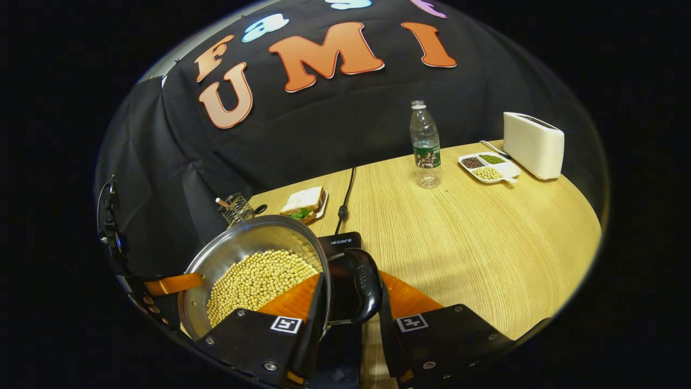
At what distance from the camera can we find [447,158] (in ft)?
1.519

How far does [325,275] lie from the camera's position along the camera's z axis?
0.119 m

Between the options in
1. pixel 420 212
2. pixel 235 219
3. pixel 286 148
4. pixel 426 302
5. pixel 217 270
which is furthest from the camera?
pixel 286 148

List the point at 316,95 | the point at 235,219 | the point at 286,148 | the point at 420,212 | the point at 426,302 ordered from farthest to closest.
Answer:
the point at 286,148 > the point at 316,95 > the point at 235,219 > the point at 420,212 > the point at 426,302

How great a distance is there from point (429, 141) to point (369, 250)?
269 millimetres

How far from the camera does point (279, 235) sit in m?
0.216

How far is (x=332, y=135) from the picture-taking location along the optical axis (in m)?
0.581

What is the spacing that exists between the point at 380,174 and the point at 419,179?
14.0 centimetres

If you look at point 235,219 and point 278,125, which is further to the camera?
point 278,125

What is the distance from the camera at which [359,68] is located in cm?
42.3

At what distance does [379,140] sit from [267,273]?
0.580m

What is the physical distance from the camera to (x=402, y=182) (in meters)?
0.429

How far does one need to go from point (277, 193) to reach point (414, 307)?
0.585 m

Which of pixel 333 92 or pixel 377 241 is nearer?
pixel 377 241

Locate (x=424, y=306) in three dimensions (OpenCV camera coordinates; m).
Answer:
(0.046, 0.073, 0.076)

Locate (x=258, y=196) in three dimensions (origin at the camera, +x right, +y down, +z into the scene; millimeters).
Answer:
(-341, -6, 601)

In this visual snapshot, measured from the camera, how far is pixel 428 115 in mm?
287

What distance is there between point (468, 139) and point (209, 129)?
1.153m

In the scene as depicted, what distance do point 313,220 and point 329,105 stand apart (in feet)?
1.426

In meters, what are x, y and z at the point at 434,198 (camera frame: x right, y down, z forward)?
(0.190, 0.000, 0.340)

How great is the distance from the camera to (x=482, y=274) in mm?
166

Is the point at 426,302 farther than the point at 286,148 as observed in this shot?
No

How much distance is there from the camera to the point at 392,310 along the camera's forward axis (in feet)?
0.250
